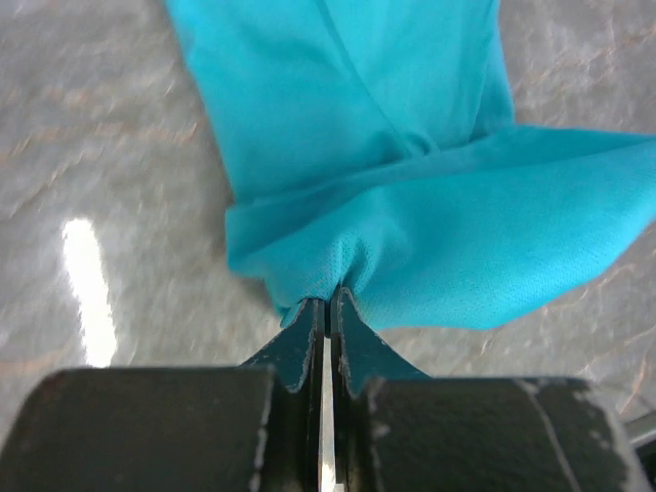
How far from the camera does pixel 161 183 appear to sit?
0.217m

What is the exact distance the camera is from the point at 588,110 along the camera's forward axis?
0.326 meters

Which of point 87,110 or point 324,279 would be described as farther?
point 87,110

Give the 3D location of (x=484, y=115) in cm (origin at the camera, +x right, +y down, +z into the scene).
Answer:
(10.5, -9.2, 27.8)

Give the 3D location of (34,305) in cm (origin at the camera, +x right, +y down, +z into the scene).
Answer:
(-15.2, 3.0, 20.2)

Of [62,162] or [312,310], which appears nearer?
[312,310]

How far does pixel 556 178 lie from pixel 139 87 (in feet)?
0.680

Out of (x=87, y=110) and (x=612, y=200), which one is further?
(x=87, y=110)

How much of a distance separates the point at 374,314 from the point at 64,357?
6.72 inches

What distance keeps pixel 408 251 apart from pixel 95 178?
0.164m

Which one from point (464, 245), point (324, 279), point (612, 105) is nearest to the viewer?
point (324, 279)

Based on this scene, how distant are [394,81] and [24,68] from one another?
0.197 metres

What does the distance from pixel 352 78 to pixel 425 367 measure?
0.205 meters

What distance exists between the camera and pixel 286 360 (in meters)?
0.081

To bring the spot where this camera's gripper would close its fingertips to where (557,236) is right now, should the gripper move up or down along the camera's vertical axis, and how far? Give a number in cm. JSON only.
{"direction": "up", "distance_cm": 2.3}

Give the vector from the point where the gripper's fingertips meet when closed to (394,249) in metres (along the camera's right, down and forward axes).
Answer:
(0.026, -0.018, 0.012)

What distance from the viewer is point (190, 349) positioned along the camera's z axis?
23.2 cm

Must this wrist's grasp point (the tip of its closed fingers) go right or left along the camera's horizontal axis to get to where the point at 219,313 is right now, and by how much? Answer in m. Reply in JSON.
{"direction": "left", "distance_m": 0.065}

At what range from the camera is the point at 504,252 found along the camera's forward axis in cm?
15.7

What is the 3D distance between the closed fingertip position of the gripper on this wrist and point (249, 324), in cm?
11.0

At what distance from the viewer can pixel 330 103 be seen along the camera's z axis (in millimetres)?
238

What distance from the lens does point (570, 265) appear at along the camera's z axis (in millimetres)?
159

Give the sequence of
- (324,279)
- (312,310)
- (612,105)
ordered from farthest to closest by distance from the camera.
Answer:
(612,105), (324,279), (312,310)

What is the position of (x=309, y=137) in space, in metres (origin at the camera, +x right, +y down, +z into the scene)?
(-0.014, -0.065, 0.236)

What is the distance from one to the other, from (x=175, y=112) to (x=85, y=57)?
4.8cm

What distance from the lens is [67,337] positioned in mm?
208

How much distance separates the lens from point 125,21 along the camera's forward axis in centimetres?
20.3
